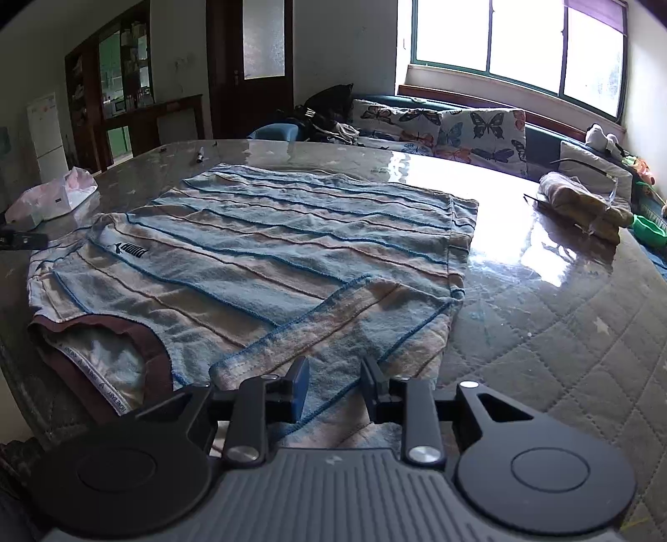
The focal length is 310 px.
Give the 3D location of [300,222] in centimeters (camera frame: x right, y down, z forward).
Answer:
(-3.5, -7.1, 32.4)

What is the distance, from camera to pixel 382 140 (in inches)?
66.24

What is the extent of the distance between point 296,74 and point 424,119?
1.07 meters

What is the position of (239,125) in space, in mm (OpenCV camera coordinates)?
(-871, -1524, 2509)

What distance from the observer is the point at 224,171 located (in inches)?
18.20

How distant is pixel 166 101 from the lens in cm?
216.0

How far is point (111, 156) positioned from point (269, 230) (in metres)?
4.71

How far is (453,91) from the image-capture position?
82.16 inches

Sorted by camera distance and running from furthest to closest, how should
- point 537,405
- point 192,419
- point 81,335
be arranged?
point 81,335 > point 537,405 > point 192,419

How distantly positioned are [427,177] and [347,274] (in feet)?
1.03

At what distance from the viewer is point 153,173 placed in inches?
20.60

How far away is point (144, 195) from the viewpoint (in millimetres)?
423

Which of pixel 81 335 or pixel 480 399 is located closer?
pixel 480 399

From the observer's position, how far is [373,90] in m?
1.84

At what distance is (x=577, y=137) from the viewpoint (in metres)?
1.60

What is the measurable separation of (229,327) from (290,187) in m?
0.27

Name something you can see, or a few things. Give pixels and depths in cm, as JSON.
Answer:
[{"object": "folded garment", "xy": [579, 204], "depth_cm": 34.7}, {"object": "pen", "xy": [200, 156], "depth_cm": 55.7}, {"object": "table", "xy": [562, 317], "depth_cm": 21.3}]

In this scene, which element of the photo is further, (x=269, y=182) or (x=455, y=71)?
(x=455, y=71)
